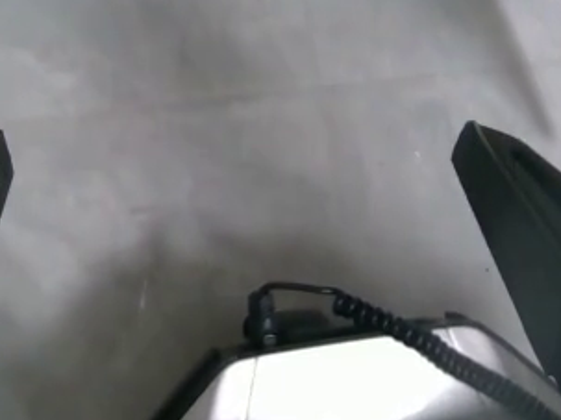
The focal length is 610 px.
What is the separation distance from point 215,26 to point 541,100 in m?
0.47

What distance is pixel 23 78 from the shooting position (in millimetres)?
696

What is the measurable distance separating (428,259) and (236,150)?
296mm

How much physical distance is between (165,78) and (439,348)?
0.45 m

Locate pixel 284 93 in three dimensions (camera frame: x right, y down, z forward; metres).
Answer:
(0.002, -0.153, 0.792)

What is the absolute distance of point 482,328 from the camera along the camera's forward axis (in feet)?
1.88

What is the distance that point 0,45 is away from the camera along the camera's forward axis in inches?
27.21

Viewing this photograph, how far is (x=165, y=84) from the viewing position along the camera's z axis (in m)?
0.75

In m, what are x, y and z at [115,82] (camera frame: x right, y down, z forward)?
(-0.208, -0.160, 0.727)

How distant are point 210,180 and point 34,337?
288mm

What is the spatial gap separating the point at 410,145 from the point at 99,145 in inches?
16.24

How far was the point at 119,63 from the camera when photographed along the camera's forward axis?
730 millimetres

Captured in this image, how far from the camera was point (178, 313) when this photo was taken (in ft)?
2.44

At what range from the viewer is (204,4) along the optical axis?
77.0 centimetres

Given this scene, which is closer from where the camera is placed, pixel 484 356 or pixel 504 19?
pixel 484 356

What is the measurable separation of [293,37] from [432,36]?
19.9 centimetres

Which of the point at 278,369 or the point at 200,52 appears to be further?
the point at 200,52

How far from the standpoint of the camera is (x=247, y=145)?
2.541ft

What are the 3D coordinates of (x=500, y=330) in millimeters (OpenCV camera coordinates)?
(286, 158, 858)

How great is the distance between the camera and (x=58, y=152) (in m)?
0.70
